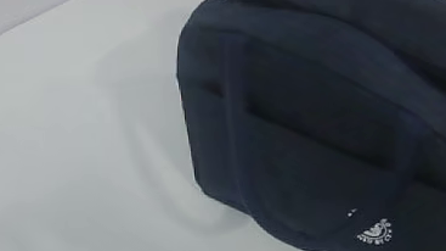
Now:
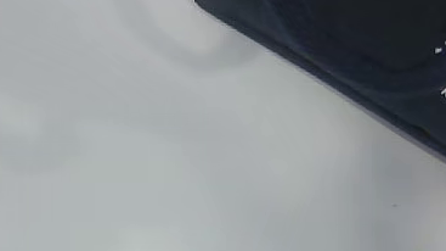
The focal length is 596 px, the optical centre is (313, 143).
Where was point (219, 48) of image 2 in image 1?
[219, 220]
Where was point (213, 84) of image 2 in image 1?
[218, 245]
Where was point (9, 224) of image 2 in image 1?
out of view
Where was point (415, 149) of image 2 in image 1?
out of view
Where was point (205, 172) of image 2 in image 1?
out of view
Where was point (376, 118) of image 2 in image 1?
out of view
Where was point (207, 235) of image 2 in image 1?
out of view
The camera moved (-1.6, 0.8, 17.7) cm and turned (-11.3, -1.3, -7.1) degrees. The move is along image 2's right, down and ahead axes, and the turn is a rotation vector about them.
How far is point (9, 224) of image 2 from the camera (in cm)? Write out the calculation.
In image 1: out of view, so can't triangulate
Depth by eye ≈ 29.3 cm
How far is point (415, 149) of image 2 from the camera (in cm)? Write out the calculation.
In image 1: out of view, so can't triangulate
Depth by eye ≈ 32.0 cm
